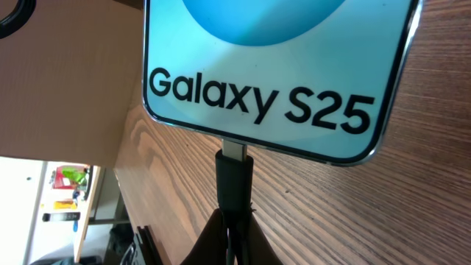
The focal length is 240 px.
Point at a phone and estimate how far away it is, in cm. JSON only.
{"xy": [272, 72], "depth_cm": 6.0}
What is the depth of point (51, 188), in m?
1.702
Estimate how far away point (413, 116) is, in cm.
13.1
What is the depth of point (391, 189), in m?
0.134
